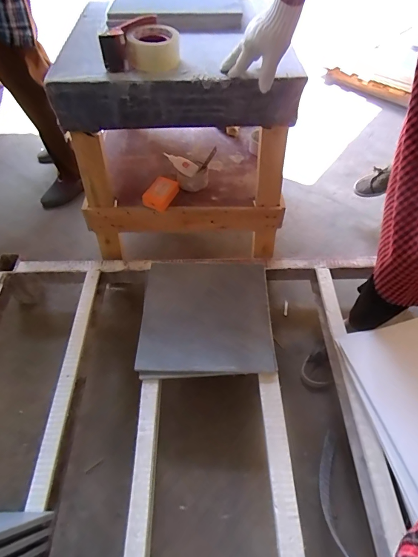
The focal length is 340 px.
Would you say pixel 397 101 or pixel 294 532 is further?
pixel 397 101

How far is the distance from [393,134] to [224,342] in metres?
1.34

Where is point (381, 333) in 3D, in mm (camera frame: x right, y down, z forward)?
(389, 125, 761)

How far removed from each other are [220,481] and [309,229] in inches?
35.62

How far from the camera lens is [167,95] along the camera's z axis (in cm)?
63.4

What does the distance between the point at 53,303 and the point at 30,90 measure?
0.66 metres

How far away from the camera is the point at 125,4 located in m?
0.80

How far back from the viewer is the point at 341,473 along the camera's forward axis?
78.6 cm

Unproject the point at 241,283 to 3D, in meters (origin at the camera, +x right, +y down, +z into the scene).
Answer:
(0.084, 0.014, 0.879)

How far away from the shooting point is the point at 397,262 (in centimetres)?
59.1

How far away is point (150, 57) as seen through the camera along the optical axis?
63.8cm

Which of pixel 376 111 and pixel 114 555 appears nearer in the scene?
pixel 114 555

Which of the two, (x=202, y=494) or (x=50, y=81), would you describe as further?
(x=202, y=494)

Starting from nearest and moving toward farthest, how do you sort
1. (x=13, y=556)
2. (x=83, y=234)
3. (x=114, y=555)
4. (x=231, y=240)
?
(x=13, y=556) → (x=114, y=555) → (x=83, y=234) → (x=231, y=240)

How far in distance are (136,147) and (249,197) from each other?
15.13 inches

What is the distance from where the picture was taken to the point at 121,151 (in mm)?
977

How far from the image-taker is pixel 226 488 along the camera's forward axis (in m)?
0.76

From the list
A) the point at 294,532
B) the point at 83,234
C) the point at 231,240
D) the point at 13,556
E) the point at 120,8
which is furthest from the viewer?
the point at 231,240

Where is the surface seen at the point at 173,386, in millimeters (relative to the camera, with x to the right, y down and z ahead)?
(-93, 281, 880)

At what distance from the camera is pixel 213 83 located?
632mm

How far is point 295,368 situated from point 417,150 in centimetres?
62.0

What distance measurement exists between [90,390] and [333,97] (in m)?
1.91

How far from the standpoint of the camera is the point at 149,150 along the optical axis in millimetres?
1000
